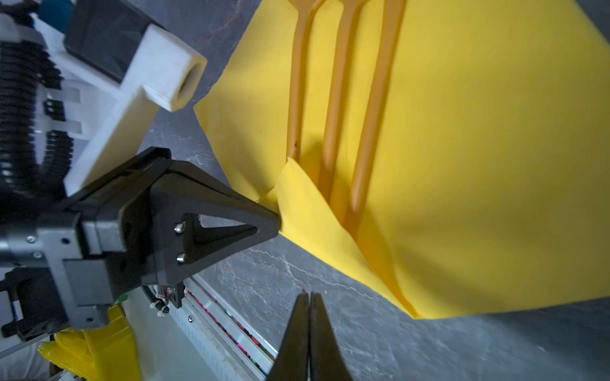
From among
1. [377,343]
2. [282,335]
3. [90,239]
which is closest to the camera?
[282,335]

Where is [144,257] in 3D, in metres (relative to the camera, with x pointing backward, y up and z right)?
(-0.127, -0.041, -0.098)

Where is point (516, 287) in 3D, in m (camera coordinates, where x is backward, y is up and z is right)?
(-0.088, -0.040, 0.085)

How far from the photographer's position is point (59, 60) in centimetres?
9.1

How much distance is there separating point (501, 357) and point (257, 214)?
14.2 cm

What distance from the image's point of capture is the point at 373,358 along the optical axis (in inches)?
5.36

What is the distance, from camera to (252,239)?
15.4 cm

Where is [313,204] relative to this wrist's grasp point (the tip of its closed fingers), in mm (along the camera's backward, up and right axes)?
(-33, 39, 4)

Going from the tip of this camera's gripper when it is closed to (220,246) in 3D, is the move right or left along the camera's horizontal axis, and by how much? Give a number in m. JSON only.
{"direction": "left", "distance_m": 0.061}

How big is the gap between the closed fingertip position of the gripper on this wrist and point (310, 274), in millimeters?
64

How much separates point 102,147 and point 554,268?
0.651ft

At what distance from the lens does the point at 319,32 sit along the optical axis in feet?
0.391

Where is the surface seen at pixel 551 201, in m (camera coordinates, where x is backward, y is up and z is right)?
(-0.078, -0.006, 0.088)

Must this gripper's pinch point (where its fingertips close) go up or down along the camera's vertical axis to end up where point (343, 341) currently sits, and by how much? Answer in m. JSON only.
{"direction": "down", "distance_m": 0.053}

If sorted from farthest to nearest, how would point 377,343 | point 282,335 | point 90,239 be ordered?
1. point 377,343
2. point 90,239
3. point 282,335

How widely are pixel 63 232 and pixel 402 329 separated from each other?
0.552 feet

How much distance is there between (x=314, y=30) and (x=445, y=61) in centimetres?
7.1

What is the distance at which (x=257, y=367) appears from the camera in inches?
8.87

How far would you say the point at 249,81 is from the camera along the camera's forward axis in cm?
16.0

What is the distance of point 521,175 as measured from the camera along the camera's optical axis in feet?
0.266

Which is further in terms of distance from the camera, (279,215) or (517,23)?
(279,215)

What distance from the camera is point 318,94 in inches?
4.96

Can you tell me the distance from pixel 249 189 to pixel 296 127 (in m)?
0.070

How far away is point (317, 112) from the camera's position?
0.422ft

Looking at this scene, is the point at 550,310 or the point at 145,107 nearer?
the point at 550,310

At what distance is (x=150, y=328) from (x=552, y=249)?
65.3cm

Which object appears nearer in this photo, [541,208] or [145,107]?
[541,208]
